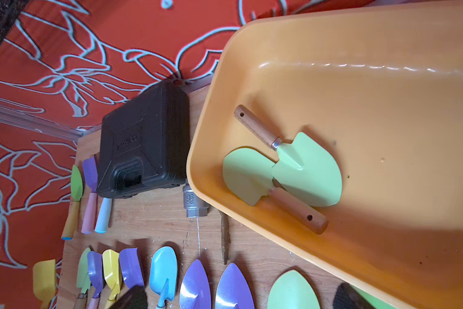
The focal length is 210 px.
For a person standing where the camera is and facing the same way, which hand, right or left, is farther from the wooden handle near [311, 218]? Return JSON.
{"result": "left"}
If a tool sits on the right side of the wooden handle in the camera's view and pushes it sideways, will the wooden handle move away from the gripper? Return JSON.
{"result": "no"}
